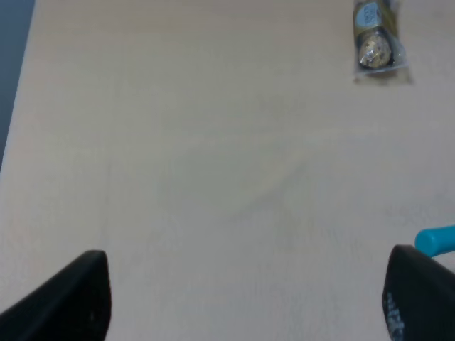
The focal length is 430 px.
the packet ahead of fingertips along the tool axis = 368 mm.
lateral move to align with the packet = Right by 155 mm.
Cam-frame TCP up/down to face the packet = Up.
